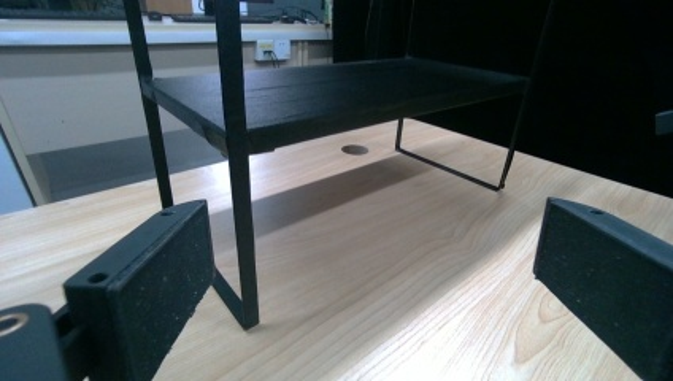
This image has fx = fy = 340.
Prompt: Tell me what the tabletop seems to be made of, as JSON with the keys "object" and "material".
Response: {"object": "tabletop", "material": "wood or wood-look laminate"}

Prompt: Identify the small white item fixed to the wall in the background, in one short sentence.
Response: It looks like an electrical wall socket.

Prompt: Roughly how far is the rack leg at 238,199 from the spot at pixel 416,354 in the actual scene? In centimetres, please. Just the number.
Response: 19.1

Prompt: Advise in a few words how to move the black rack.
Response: Grip its frame and lift it level.

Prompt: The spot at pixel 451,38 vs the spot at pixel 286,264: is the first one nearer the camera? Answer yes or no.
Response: no

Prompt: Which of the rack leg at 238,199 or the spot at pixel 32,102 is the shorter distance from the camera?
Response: rack leg at 238,199

